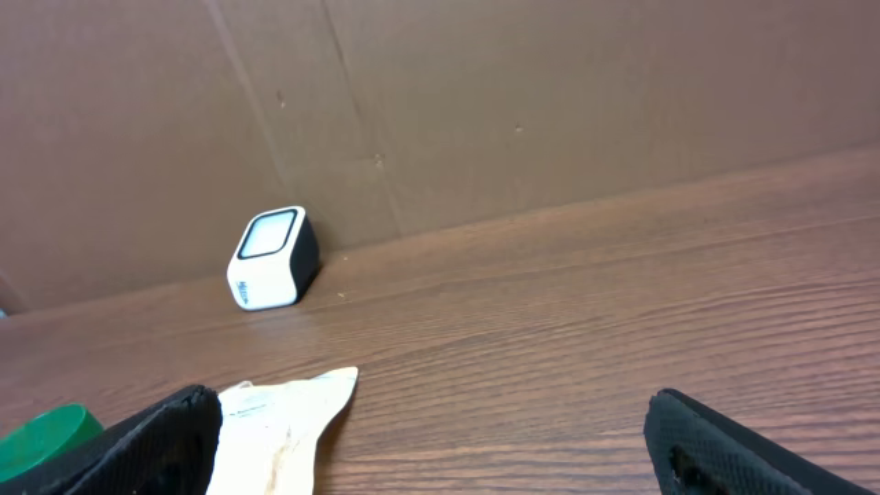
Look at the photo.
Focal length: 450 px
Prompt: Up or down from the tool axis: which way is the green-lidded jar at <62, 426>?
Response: In gripper coordinates, the vertical direction toward the green-lidded jar at <62, 426> is down.

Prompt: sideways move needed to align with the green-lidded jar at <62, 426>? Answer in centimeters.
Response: Roughly 25.6 centimeters to the left for the green-lidded jar at <62, 426>.

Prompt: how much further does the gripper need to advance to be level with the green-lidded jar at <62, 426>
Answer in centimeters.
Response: 14.9 centimeters along the approach axis.

